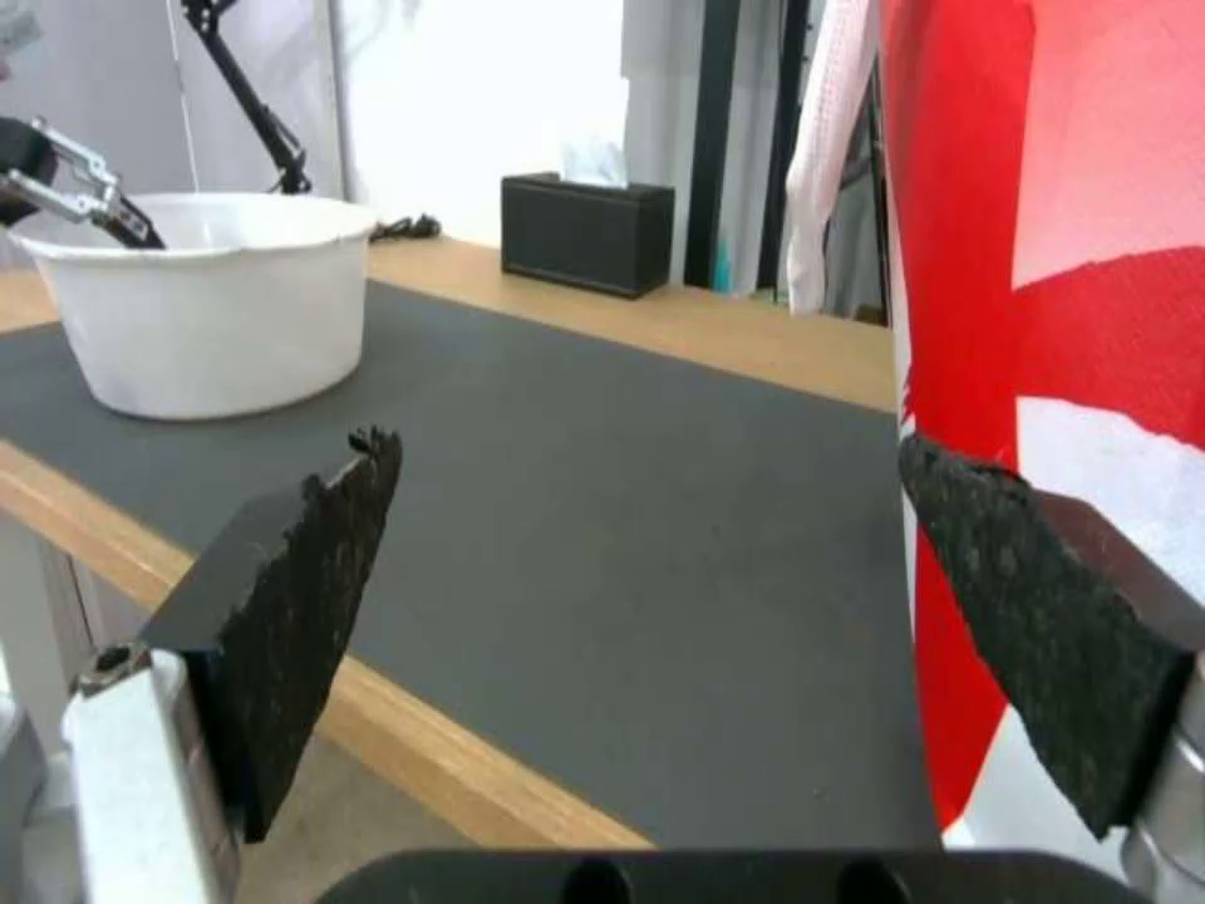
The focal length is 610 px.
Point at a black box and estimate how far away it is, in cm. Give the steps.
Position in the image: (591, 236)
Edge pixels: (502, 224), (670, 245)
Span in the image = sqrt((670 - 502)^2 + (245 - 224)^2) = 169 px
Actual span: about 22.3 cm
Depth = focal length * actual span / span in the image = 610 * 22.3 / 169 = 80.5 cm
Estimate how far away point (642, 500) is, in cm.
38.7
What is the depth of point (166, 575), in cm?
31.0
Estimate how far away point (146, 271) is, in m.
0.375
